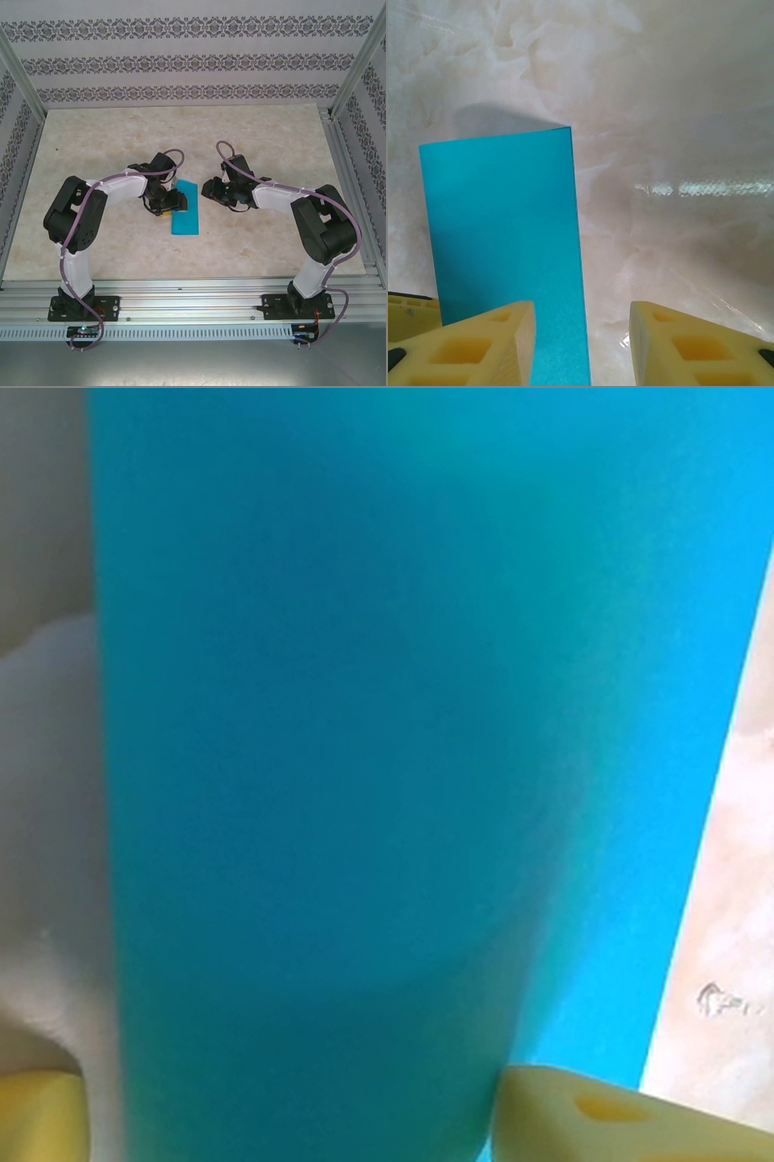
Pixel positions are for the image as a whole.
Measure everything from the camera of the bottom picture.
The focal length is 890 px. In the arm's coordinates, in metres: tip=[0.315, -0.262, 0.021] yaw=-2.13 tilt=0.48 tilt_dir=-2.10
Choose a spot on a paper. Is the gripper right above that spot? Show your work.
Paper: at (425, 683)
Spot straight below the gripper: (271, 1088)
Offset right in the picture ≈ 0.015 m
Offset up in the picture ≈ 0.045 m
Picture right, in the arm's axes = (cos(yaw), sin(yaw)) = (cos(-2.13), sin(-2.13)) = (-0.531, -0.848)
Picture up, in the arm's axes = (-sin(yaw), cos(yaw)) = (0.848, -0.531)
Move = offset right × picture right + offset up × picture up = 0.015 × (-0.531, -0.848) + 0.045 × (0.848, -0.531) = (0.030, -0.037) m
Target = tip + move = (0.315, -0.262) + (0.030, -0.037) = (0.345, -0.299) m
Length of the move = √(0.030² + (-0.037)²) = 0.048 m
Lined up (within 0.02 m)? 0.048 ≥ 0.02, so no
